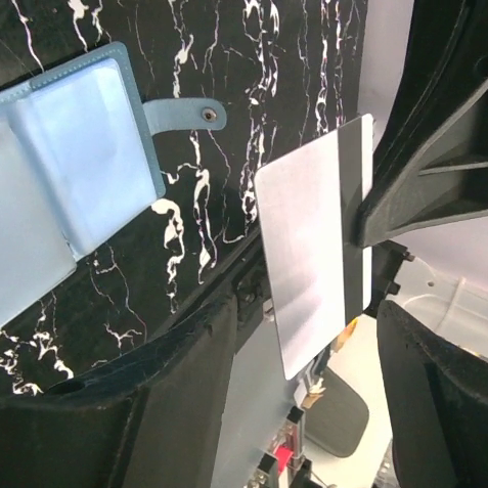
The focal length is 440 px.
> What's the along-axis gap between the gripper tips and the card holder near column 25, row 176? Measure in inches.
3.1 inches in the pointing direction.
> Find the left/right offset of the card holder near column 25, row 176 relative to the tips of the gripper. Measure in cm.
Roughly 13.5 centimetres to the left.
